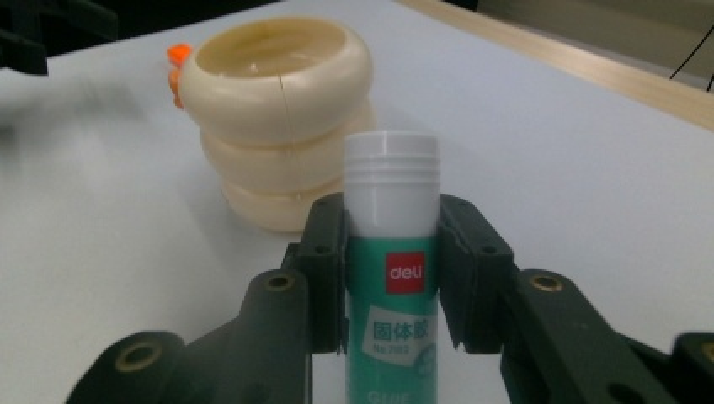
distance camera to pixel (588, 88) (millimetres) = 319
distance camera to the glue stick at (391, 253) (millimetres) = 80
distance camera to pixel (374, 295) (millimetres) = 81
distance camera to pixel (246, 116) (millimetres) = 163
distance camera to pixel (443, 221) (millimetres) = 84
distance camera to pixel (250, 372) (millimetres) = 45
